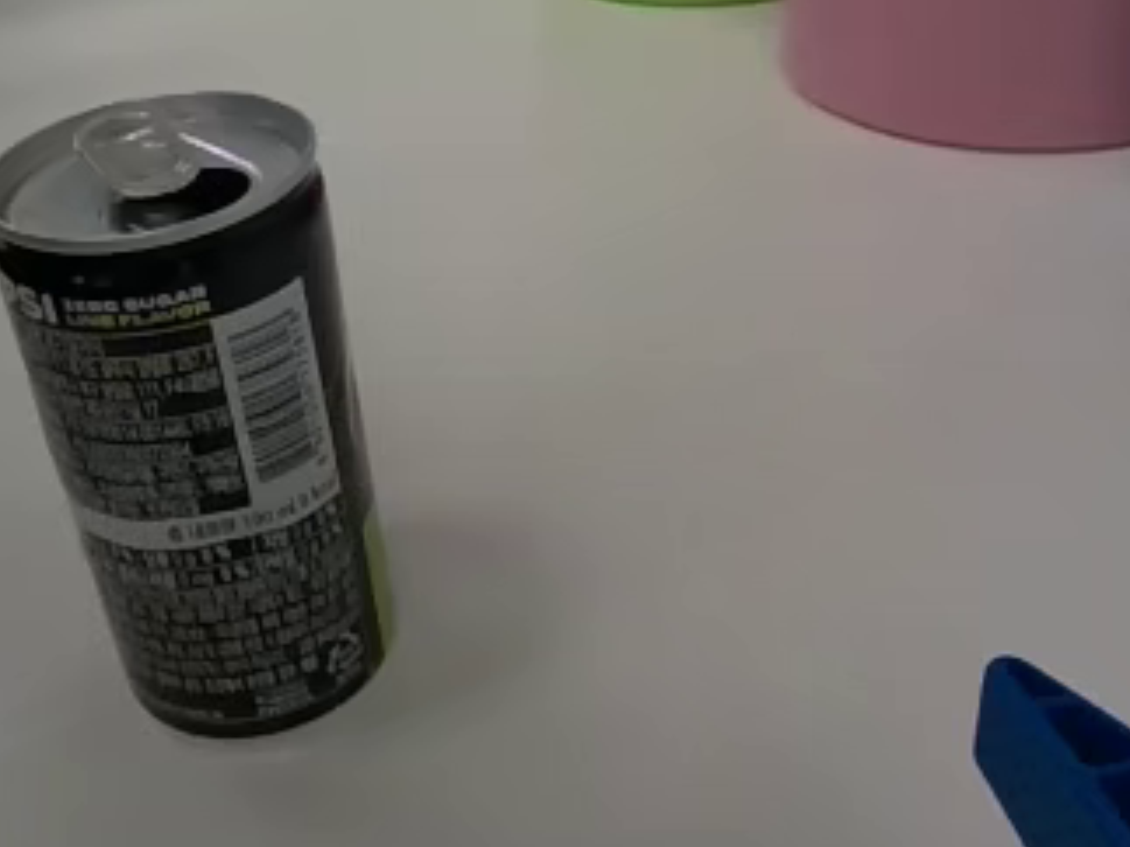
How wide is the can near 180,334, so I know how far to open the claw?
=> about 0.049 metres
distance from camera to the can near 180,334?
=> about 0.199 metres
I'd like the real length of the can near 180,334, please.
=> about 0.112 metres
